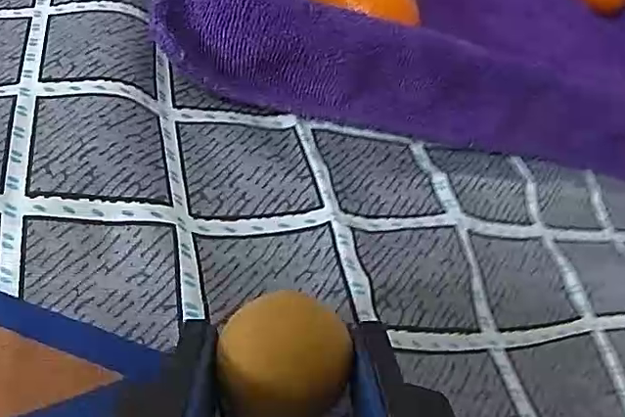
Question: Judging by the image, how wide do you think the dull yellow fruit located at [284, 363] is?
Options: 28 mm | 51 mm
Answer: 28 mm

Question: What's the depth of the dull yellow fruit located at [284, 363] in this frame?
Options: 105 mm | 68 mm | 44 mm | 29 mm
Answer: 105 mm

